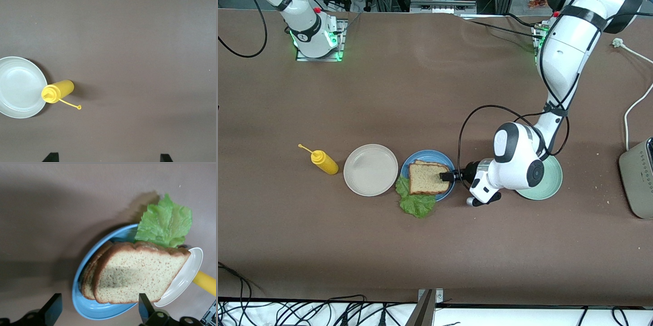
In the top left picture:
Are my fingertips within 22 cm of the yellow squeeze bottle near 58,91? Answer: nope
